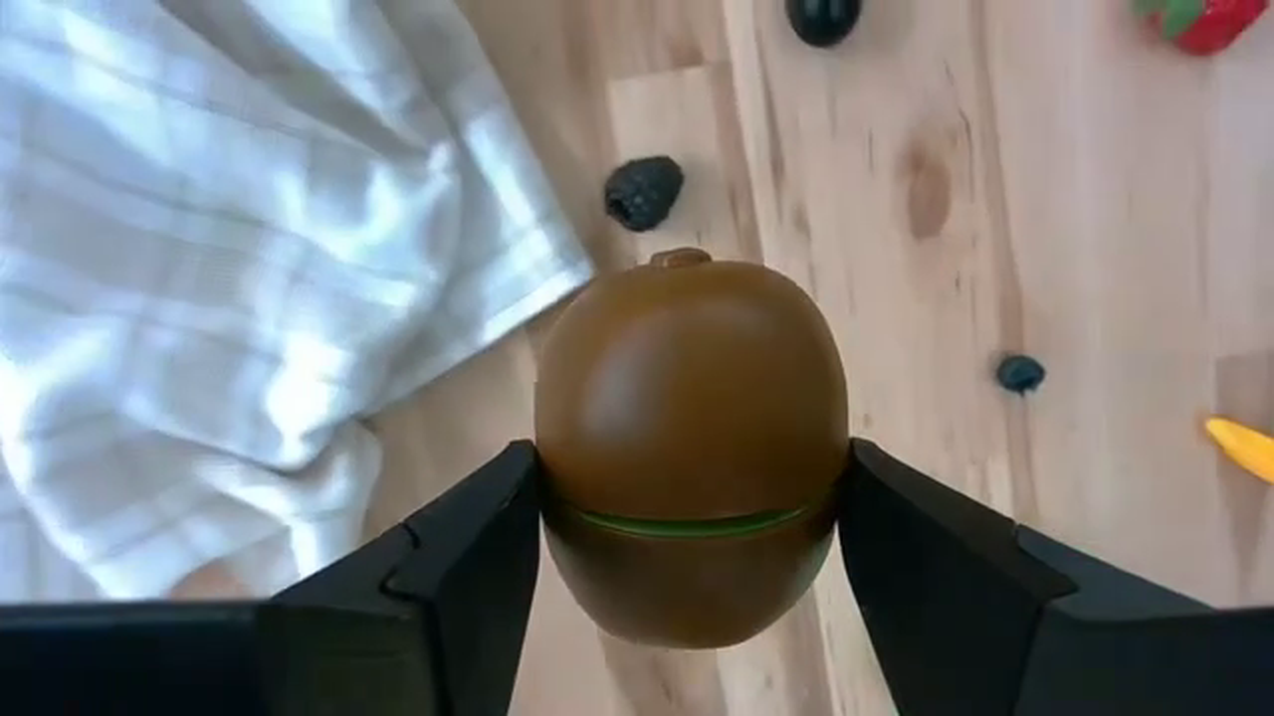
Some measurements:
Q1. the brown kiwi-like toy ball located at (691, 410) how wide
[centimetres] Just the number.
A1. 4.6

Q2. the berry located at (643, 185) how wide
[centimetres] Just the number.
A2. 2.1

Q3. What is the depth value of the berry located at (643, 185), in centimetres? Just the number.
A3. 20.8

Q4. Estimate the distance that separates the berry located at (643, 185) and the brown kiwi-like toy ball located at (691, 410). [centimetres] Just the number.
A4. 13.7

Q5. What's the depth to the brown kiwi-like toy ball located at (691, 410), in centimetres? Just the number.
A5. 8.6

